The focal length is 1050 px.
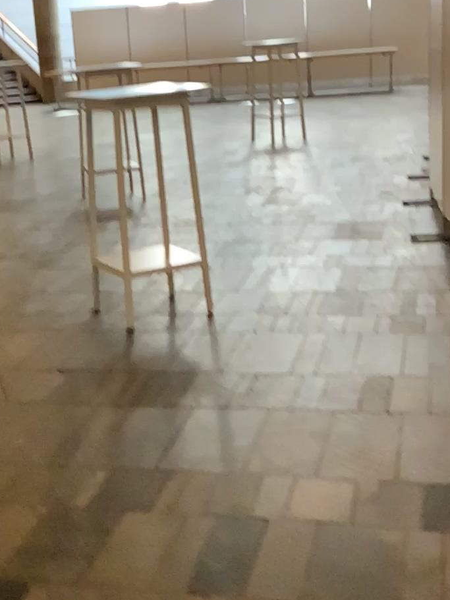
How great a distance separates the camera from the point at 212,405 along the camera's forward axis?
4297 millimetres

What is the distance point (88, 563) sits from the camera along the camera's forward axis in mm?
3082

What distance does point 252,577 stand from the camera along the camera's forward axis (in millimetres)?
2967

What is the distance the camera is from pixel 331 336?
197 inches

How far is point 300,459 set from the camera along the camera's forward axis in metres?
3.74

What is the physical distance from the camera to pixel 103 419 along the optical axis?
13.8ft
